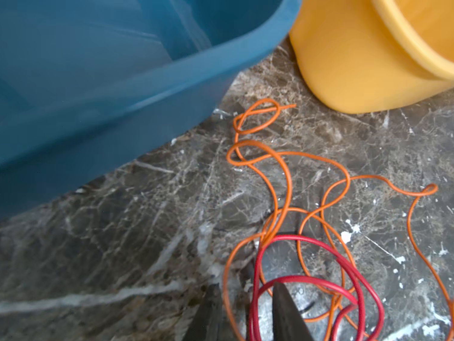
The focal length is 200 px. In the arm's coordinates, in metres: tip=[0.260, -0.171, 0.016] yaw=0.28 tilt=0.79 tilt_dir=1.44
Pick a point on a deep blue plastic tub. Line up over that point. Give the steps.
Deep blue plastic tub: pixel (89, 79)
Going straight down, the gripper lands at: (237, 291)
Error right in the image ≈ -0.075 m
Error up in the image ≈ 0.091 m
Image right, in the arm's axes = (cos(yaw), sin(yaw)) = (cos(0.28), sin(0.28)) = (0.961, 0.276)
Image up, in the arm's axes = (-sin(yaw), cos(yaw)) = (-0.276, 0.961)
Move = error right * image right + error up * image up = -0.075 * (0.961, 0.276) + 0.091 * (-0.276, 0.961) = (-0.097, 0.067) m
Goal = tip + move = (0.260, -0.171) + (-0.097, 0.067) = (0.163, -0.104) m
Distance to move = sqrt((-0.097)^2 + 0.067^2) = 0.118 m
Already lined up (within 0.02 m)? 0.118 >= 0.02, so no
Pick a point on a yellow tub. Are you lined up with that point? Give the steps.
Yellow tub: pixel (384, 53)
Going straight down, the gripper lands at: (237, 291)
Error right in the image ≈ 0.052 m
Error up in the image ≈ 0.104 m
Image right, in the arm's axes = (cos(yaw), sin(yaw)) = (cos(0.28), sin(0.28)) = (0.961, 0.276)
Image up, in the arm's axes = (-sin(yaw), cos(yaw)) = (-0.276, 0.961)
Move = error right * image right + error up * image up = 0.052 * (0.961, 0.276) + 0.104 * (-0.276, 0.961) = (0.021, 0.114) m
Goal = tip + move = (0.260, -0.171) + (0.021, 0.114) = (0.281, -0.057) m
Distance to move = sqrt(0.021^2 + 0.114^2) = 0.116 m
Lined up (within 0.02 m)? 0.116 >= 0.02, so no
